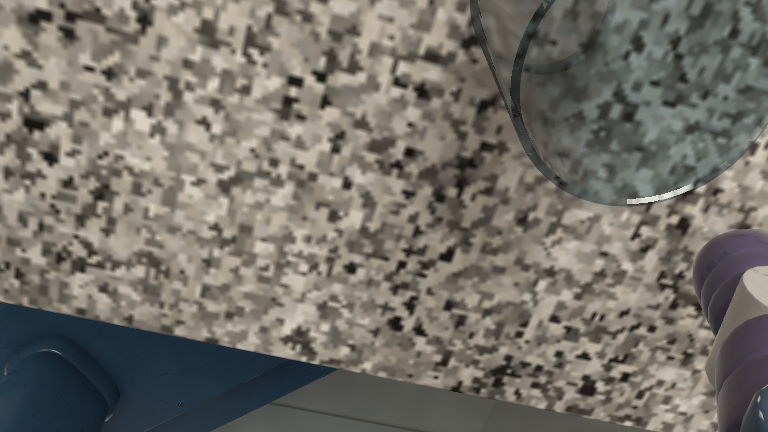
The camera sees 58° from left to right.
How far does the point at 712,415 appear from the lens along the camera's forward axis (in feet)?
1.06

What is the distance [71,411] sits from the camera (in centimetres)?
101.9

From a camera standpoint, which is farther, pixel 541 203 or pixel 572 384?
pixel 572 384

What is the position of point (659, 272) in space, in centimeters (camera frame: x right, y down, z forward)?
(11.3, 2.3, 28.5)

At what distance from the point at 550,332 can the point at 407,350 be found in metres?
0.06

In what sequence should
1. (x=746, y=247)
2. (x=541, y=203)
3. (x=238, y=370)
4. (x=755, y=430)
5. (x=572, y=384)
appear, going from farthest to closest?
(x=238, y=370), (x=572, y=384), (x=541, y=203), (x=746, y=247), (x=755, y=430)

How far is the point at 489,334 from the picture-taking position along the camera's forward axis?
0.971ft

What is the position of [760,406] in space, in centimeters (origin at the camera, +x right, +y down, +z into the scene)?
(4.4, 2.2, 8.1)

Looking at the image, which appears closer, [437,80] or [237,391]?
[437,80]

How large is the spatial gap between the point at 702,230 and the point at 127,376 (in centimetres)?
104.2

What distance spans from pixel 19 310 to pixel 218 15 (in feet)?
3.26

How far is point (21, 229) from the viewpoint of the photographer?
0.27m

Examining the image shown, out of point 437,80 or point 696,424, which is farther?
point 696,424

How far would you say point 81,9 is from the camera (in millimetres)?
229

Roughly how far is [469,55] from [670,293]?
0.14m

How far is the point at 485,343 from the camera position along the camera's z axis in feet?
0.98

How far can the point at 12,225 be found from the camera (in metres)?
0.26

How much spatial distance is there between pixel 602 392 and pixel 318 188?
0.528ft

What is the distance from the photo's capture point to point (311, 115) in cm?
24.8

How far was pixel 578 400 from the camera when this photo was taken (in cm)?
31.5

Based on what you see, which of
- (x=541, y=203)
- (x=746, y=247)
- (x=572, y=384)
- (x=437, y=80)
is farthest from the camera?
(x=572, y=384)

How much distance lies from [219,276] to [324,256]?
0.04 meters

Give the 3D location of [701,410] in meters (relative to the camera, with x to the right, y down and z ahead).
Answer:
(0.146, 0.090, 0.320)
